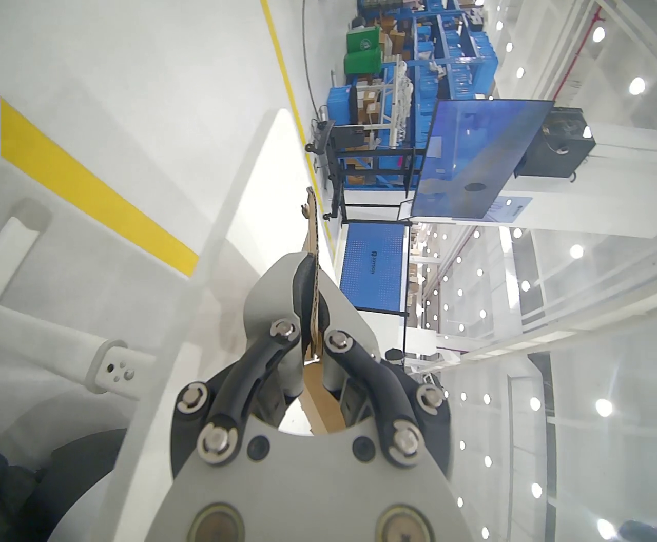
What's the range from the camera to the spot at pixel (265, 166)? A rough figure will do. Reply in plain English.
From the lens, the spot at pixel (265, 166) is about 21 centimetres away.
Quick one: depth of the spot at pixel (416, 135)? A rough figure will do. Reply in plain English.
The spot at pixel (416, 135) appears at a camera distance of 269 centimetres.
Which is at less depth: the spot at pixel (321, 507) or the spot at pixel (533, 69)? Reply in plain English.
In the comparison between the spot at pixel (321, 507) and the spot at pixel (533, 69), the closer to the camera is the spot at pixel (321, 507).
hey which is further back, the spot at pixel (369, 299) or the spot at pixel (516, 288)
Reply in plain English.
Of the two, the spot at pixel (369, 299) and the spot at pixel (516, 288), the farther is the spot at pixel (516, 288).
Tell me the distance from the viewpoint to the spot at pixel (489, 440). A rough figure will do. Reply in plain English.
The z-distance from the camera to the spot at pixel (489, 440) is 479 centimetres.
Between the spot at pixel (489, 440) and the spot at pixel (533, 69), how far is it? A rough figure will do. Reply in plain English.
The distance from the spot at pixel (533, 69) to the spot at pixel (489, 440) is 712 centimetres.
